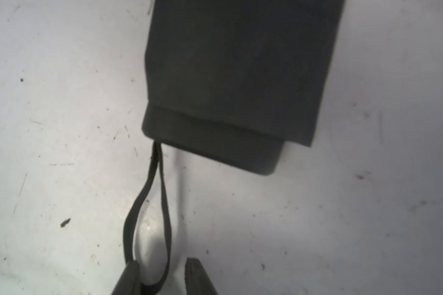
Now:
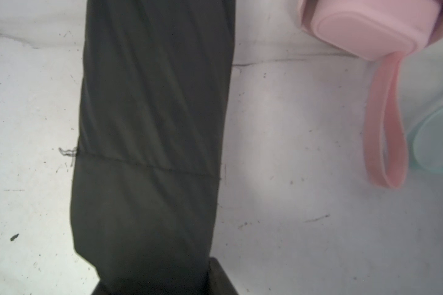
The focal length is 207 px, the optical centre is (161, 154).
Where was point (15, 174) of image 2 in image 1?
[62, 144]
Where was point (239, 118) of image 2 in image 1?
[397, 37]
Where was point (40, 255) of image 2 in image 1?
[98, 245]
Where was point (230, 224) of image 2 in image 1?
[387, 203]
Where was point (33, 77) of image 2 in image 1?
[78, 20]
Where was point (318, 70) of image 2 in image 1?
out of view
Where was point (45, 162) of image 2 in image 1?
[98, 127]
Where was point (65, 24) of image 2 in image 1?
out of view
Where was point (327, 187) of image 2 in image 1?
out of view
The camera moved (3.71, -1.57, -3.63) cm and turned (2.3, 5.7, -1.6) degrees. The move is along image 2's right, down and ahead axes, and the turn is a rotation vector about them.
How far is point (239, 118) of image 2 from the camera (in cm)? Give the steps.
Same point in image 1: (397, 37)
Lens distortion: small, but non-square pixels can throw off triangulation
Depth by eye: about 12.7 cm
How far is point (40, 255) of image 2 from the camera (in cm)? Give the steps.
Same point in image 1: (98, 245)
Lens distortion: small, but non-square pixels can throw off triangulation
Depth by eye: about 14.2 cm
